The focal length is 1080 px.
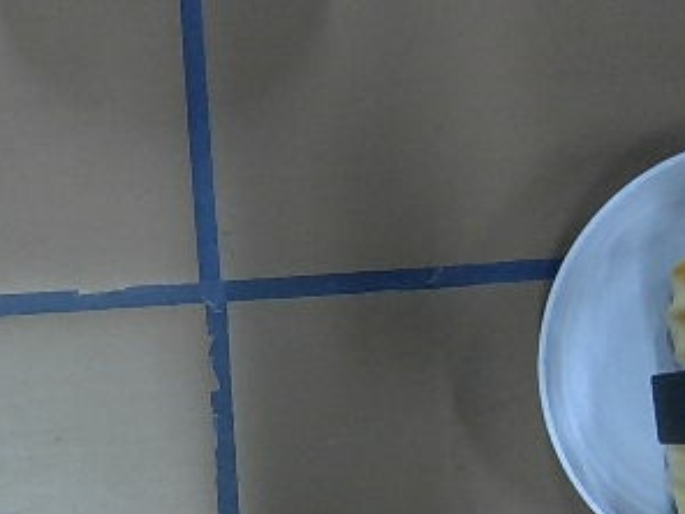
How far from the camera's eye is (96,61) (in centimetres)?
49.6

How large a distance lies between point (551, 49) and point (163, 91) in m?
0.179

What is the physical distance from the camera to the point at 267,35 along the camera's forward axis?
1.658 feet

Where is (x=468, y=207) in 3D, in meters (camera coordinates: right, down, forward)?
(0.058, -0.022, 0.519)

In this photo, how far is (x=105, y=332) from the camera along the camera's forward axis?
50.0 centimetres

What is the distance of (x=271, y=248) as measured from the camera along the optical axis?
1.667 feet

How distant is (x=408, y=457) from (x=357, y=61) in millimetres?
186

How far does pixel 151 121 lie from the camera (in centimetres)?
50.0

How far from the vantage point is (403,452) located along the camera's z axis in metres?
0.518

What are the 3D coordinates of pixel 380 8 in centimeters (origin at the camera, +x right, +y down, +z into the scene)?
(1.6, -11.2, 51.1)

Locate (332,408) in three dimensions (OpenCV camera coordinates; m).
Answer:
(-0.005, 0.072, 0.513)

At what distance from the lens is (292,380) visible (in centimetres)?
51.1

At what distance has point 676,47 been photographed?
52.7cm

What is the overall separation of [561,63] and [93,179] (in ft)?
0.724

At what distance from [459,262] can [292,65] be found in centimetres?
11.9

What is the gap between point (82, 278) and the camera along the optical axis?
49.8 cm

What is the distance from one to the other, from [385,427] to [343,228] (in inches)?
3.80

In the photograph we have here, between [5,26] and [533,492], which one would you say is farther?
[533,492]

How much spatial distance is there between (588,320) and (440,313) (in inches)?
2.69
